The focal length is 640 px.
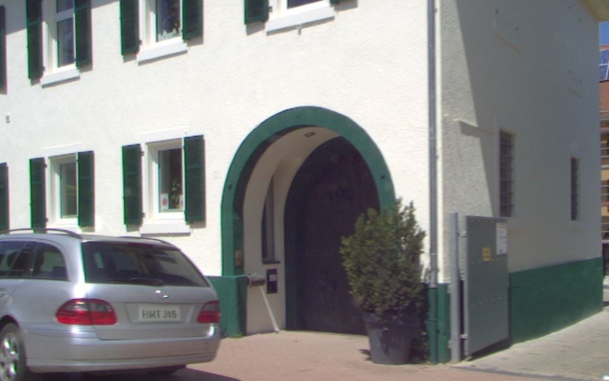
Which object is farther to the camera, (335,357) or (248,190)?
(248,190)

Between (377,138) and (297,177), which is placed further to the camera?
(297,177)

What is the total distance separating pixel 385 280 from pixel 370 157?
7.13ft

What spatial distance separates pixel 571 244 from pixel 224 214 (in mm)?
8602

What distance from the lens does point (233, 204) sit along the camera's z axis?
37.7 feet

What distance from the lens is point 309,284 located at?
12.7 meters

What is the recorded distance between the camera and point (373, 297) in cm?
862

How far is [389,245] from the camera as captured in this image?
27.8 ft

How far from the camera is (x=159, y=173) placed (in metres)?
13.0

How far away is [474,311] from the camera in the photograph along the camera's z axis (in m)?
9.32

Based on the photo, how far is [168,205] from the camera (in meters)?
12.9

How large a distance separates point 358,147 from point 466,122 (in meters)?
1.72

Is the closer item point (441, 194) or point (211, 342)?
point (211, 342)

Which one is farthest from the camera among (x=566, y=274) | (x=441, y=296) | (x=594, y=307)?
(x=594, y=307)

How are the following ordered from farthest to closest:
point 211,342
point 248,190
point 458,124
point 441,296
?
point 248,190, point 458,124, point 441,296, point 211,342

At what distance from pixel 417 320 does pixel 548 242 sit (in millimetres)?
6166

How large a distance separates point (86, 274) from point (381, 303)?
4.17 m

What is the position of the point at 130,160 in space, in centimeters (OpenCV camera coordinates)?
(-349, -57, 1309)

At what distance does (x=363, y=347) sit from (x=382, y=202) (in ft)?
7.75

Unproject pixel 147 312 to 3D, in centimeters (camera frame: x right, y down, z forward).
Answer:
(-141, 106, 578)

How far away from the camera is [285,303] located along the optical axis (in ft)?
41.6

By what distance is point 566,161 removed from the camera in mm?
14823

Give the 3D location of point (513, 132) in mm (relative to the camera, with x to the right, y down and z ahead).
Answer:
(3855, -1029, 11699)
